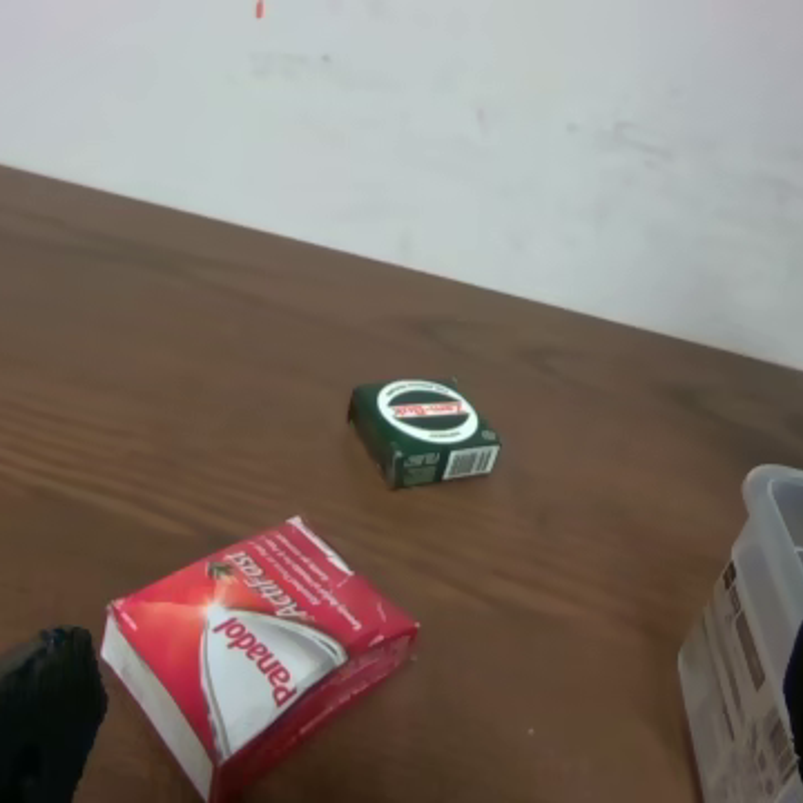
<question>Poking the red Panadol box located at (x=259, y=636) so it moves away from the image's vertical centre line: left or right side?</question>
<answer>right</answer>
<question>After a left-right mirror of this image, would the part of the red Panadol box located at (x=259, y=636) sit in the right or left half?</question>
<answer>right</answer>
